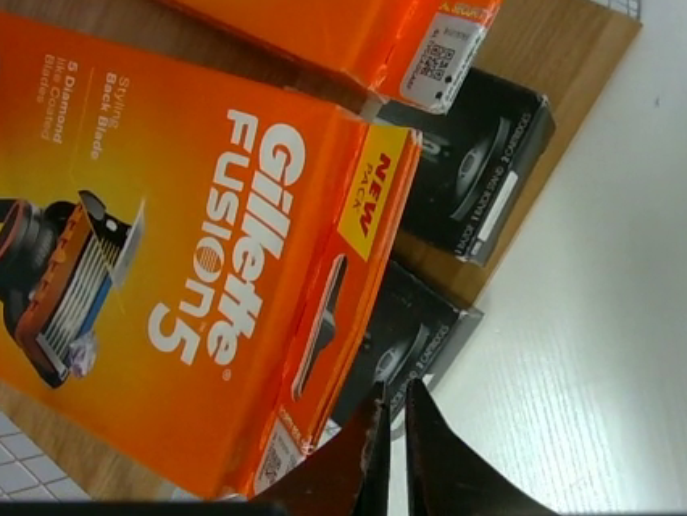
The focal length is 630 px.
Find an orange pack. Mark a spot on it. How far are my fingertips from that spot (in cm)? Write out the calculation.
Where the fingertips would meet: pixel (392, 395), depth ≈ 14.9 cm
Orange pack: pixel (144, 236), depth ≈ 16.3 cm
Ahead = object depth - fingertip depth = 16.3 - 14.9 = 1.4 cm
Right of the fingertips ≈ -6.5 cm
Down from the fingertips ≈ -3.9 cm
Straight-line distance = √(ahead² + right² + down²) = √(1.4² + (-6.5)² + (-3.9)²) = 7.7 cm
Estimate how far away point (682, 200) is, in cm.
37.3
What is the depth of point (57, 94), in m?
0.173
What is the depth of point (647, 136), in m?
0.380
